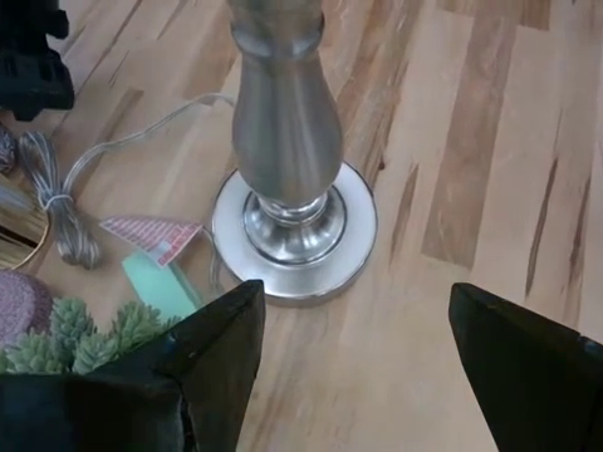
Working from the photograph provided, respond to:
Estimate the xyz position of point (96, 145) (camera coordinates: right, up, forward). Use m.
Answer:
(-0.193, 0.076, 0.384)

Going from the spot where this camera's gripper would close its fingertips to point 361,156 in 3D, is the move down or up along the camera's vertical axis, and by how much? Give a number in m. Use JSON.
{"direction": "up", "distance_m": 0.085}

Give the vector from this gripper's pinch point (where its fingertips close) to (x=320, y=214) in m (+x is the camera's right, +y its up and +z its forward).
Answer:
(0.003, 0.029, 0.197)

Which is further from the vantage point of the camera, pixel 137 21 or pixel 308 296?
pixel 137 21

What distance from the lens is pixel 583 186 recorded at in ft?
1.20

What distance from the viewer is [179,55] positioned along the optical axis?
42.7cm

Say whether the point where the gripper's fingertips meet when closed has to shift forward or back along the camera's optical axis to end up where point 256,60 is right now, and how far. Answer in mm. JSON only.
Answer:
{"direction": "forward", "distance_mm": 37}

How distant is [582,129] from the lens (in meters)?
0.39

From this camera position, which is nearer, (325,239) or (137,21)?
(325,239)

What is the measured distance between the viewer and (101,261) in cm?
34.7

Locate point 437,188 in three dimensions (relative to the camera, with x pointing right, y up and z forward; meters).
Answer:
(0.124, 0.034, 0.366)

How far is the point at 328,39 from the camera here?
17.08 inches

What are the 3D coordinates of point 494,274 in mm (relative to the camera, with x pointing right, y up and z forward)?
(162, -41, 336)

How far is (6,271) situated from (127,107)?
18.5 centimetres

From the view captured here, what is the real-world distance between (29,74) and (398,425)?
15.81 inches

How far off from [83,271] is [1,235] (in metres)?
0.06

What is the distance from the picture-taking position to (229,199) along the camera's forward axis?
341 mm

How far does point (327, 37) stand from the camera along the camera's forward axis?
17.11 inches

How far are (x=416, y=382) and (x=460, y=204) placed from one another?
0.16m

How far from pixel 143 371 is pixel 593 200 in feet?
1.37

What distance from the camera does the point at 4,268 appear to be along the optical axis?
1.088ft

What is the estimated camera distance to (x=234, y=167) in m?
0.38

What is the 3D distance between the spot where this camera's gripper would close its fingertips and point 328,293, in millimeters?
211
